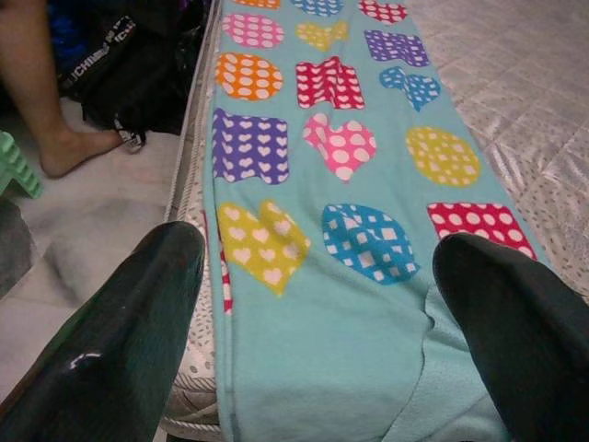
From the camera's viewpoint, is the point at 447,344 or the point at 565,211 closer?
the point at 447,344

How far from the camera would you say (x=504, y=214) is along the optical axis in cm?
55.3

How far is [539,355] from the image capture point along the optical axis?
6.3 cm

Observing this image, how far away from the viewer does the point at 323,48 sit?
0.77m

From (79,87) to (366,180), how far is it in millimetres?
967

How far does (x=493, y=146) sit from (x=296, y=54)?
40.9cm

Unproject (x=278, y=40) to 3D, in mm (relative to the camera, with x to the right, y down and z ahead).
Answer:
(-40, -371, 759)

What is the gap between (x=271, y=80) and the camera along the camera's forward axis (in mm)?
667

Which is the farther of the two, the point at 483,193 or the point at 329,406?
the point at 483,193

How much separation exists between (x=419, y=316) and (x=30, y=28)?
93.3 centimetres

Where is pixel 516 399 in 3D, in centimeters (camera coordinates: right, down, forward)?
(4.0, 3.3, 6.9)

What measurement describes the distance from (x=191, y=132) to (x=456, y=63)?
625 millimetres

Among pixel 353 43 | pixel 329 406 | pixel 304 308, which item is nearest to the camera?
pixel 329 406

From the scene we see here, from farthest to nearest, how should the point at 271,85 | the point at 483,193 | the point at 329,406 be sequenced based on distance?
the point at 271,85
the point at 483,193
the point at 329,406

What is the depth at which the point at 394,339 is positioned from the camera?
1.303 ft

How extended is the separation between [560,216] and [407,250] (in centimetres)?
29.1

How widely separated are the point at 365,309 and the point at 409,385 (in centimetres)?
8.6

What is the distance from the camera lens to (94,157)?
3.380 feet

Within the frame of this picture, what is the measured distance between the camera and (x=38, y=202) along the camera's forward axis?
928mm

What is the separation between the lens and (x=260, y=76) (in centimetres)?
66.7

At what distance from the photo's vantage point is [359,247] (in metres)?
0.46

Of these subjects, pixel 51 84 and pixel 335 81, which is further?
pixel 51 84

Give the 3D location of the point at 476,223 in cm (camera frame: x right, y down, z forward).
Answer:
(25.3, 0.2, 53.1)
